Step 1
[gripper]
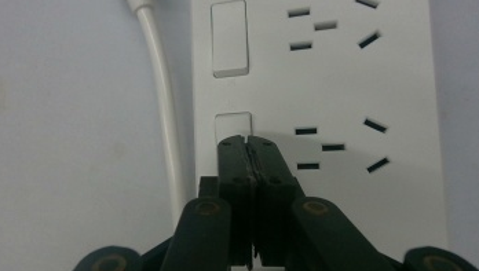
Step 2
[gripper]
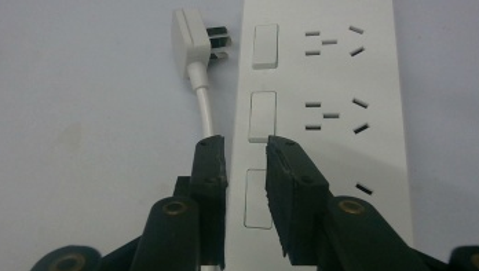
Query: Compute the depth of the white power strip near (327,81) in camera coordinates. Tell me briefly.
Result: The depth is 16.6 cm.
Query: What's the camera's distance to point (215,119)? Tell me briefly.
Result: Roughly 20.0 cm.
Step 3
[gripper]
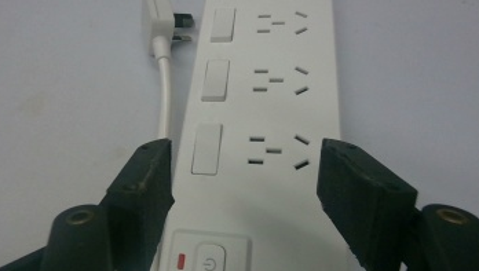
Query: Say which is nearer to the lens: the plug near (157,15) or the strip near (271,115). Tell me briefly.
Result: The strip, it seems.
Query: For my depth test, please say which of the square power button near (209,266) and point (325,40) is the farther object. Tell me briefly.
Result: The farther one is point (325,40).
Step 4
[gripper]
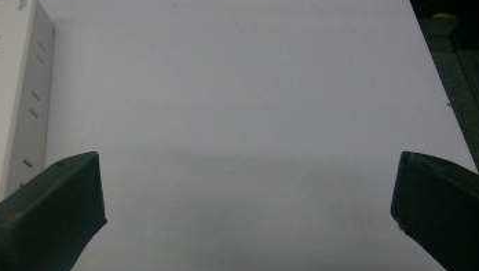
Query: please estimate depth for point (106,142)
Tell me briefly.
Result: I'd estimate 15.5 cm.
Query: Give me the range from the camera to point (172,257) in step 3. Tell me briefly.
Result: I'd estimate 13.7 cm.
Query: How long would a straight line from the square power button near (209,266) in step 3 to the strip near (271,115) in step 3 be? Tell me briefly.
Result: Around 8.3 cm, point to point.
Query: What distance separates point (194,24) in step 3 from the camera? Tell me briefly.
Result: I'd estimate 23.8 cm.
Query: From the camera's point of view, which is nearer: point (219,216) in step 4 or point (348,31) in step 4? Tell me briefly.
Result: Point (219,216) in step 4, it seems.
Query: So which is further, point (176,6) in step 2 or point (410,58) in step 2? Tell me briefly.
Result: That's point (176,6) in step 2.
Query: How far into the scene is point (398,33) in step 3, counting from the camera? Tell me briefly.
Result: Estimated at 21.5 cm.
